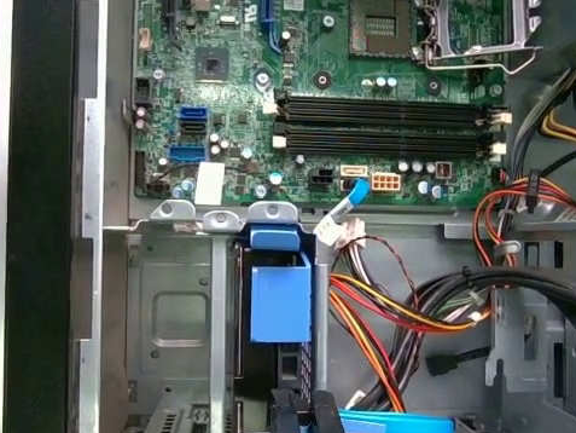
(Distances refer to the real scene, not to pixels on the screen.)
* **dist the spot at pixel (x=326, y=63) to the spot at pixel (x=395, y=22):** 5.4cm.
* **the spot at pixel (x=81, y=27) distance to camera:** 14.8cm.
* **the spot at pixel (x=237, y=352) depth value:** 16.6cm.
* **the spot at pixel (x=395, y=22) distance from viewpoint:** 31.7cm.
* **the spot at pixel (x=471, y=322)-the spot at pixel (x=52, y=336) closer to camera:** The spot at pixel (x=52, y=336).
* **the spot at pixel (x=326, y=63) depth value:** 31.2cm.
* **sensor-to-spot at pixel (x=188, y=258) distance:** 31.0cm.
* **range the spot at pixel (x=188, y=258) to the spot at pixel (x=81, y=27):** 18.4cm.
